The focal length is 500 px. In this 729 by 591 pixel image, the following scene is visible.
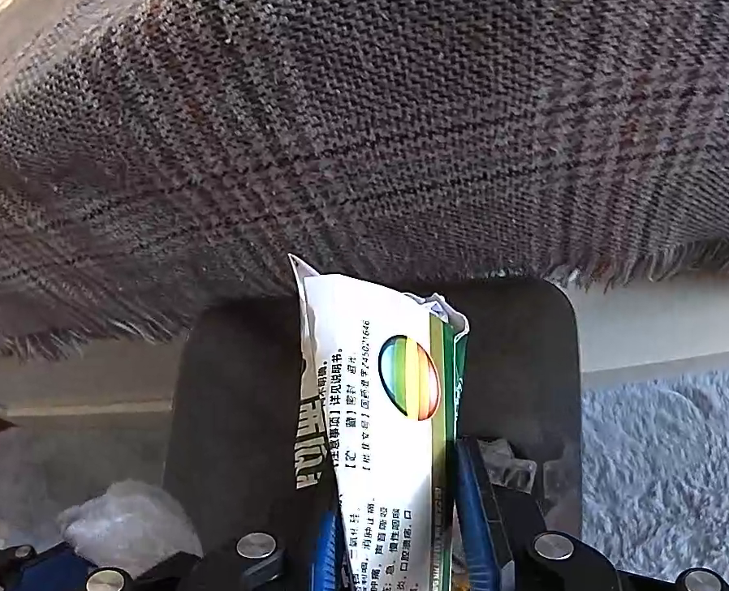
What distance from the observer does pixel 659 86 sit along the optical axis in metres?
0.110

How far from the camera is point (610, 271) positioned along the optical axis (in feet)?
0.644

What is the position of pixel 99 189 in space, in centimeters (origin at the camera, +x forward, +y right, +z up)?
(15.3, -9.2, 3.8)

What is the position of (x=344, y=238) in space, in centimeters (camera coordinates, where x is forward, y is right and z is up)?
(18.4, -0.7, 2.1)

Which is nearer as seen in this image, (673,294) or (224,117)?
(224,117)

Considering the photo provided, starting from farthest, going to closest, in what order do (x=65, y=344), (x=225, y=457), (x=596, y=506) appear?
(x=596, y=506)
(x=65, y=344)
(x=225, y=457)

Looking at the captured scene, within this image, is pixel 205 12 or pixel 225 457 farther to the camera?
pixel 225 457

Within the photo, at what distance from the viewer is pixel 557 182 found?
150 mm

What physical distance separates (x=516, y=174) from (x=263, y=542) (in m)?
0.126

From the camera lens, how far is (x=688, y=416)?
1.135 feet

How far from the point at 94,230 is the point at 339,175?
101 mm

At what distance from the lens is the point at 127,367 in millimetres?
445

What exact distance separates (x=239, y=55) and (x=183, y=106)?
0.079 feet

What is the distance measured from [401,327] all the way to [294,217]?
0.245 feet

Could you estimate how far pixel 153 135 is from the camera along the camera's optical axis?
13.4cm

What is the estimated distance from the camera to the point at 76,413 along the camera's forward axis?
1.720 feet

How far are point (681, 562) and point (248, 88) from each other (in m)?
0.419

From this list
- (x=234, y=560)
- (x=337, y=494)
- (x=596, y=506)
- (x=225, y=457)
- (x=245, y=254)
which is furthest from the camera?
(x=596, y=506)

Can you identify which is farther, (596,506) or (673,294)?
(596,506)

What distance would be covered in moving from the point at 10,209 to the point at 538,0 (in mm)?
191

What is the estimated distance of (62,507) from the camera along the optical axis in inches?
20.14

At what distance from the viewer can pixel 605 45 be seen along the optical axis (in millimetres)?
102

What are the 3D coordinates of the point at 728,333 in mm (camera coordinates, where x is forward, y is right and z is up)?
(315, 283, -25)
